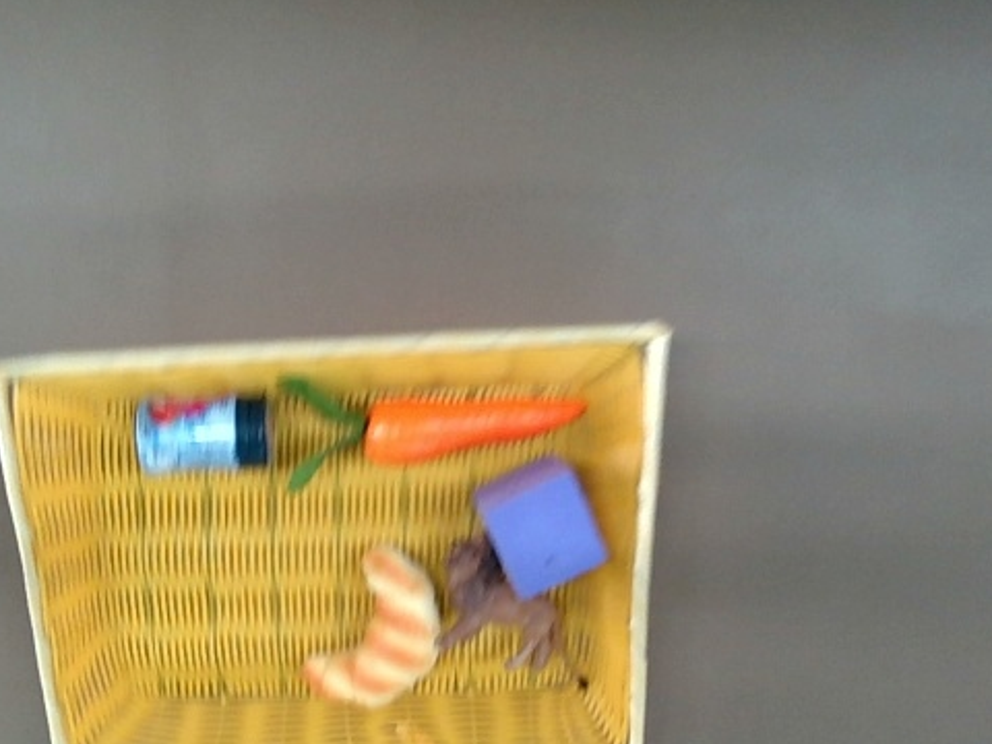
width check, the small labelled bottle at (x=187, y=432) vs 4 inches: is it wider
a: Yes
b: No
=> b
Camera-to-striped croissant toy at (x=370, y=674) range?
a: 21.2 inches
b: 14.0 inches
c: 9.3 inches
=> a
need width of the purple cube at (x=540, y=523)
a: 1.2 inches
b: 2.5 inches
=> b
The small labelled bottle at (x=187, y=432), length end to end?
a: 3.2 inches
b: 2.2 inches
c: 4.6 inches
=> a
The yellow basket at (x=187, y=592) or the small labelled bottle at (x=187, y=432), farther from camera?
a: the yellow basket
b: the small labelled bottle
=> a
